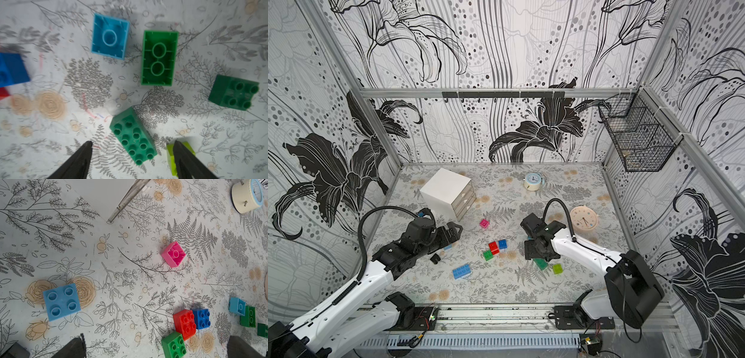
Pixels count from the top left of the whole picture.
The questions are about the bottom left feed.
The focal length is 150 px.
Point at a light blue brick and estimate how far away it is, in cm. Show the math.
Pixel: (61, 302)
Edge pixels: (58, 287), (65, 316)
Apparent size = √((65 − 58)² + (316 − 287)²) = 30 px
True size ≈ 3.2 cm
Depth = focal length × true size / apparent size = 150 × 3.2 / 30 = 16.0 cm
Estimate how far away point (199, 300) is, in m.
0.31
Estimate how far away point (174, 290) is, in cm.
28.1
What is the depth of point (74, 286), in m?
0.18
